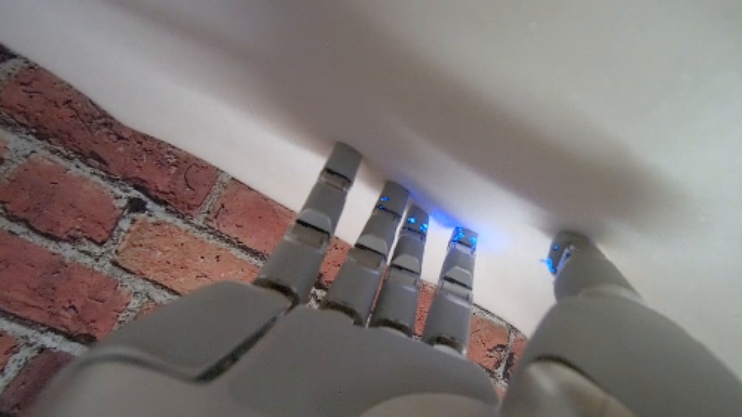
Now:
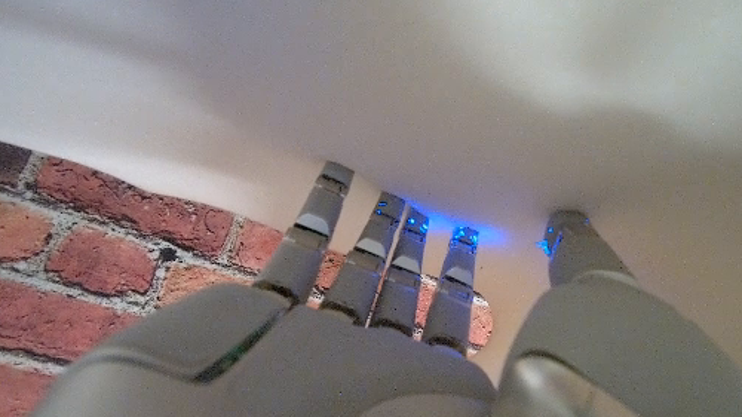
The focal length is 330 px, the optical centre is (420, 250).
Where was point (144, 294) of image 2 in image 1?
[101, 245]
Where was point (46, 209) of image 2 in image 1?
[3, 131]
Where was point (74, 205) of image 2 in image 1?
[37, 132]
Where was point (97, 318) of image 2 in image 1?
[39, 263]
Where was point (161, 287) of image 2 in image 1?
[122, 240]
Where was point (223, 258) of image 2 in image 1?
[198, 219]
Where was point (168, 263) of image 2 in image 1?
[135, 214]
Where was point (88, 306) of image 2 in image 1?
[31, 247]
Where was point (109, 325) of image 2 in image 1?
[52, 274]
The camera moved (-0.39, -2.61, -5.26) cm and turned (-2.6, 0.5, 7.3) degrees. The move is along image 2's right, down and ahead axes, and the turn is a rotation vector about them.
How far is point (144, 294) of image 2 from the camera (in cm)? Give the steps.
In image 1: (101, 245)
Lens distortion: small
With the camera's turn undone = (101, 245) rotated by (2.6, -0.5, -7.3) degrees = (97, 271)
Disparity in x = 97 - 144 = -47 px
Pixels from centre = 97 - 420 = -323 px
Depth = (focal length · move right - pixels from centre · move ahead) / disparity = (330 · (-0.39) - (-323) · (-5.26)) / (-47) = (-128.7 - 1698.98) / (-47) = -1827.68 / (-47) = 38.9 cm
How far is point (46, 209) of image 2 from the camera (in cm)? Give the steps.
In image 1: (3, 131)
Lens distortion: small, but non-square pixels can throw off triangulation
Depth by eye ≈ 36.1 cm
